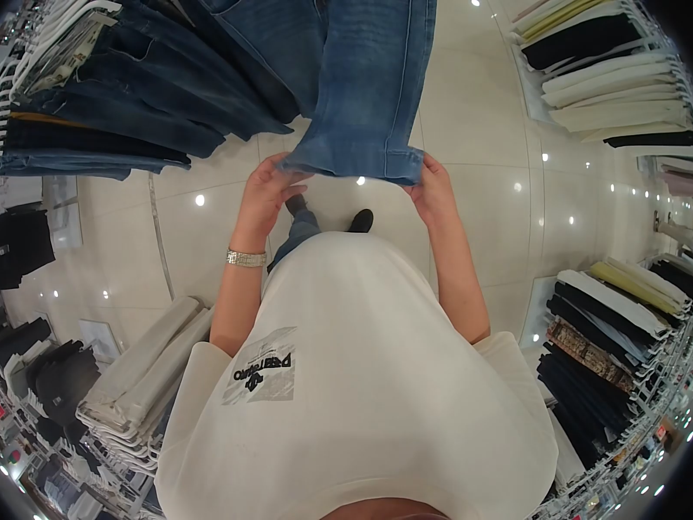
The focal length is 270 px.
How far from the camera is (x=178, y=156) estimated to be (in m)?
0.982

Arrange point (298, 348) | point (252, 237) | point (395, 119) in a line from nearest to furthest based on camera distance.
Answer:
point (298, 348)
point (252, 237)
point (395, 119)

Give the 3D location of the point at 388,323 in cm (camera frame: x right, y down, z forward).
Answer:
(4.6, 6.9, 28.1)

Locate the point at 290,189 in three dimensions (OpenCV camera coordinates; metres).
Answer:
(-0.096, -0.123, 0.443)

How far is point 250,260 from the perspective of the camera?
0.403m

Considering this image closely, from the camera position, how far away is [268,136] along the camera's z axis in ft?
4.359

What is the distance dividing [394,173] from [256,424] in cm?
38.2

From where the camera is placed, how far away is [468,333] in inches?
16.30

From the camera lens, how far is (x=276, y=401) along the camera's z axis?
0.666 feet

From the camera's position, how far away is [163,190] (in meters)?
1.343

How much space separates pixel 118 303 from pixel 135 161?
138.6cm

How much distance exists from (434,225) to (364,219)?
3.318 ft

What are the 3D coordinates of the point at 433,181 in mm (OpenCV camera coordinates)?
(140, -123, 394)

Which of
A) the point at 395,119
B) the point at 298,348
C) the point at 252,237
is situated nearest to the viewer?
the point at 298,348

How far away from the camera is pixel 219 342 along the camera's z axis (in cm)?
37.5

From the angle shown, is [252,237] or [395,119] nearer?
[252,237]

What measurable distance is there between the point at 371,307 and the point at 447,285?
0.192 meters

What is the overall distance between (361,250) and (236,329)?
0.769 ft

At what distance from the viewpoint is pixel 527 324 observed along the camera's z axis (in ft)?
5.437

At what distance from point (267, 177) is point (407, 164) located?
0.228 metres

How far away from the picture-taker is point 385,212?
1505mm

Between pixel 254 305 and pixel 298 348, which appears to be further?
pixel 254 305
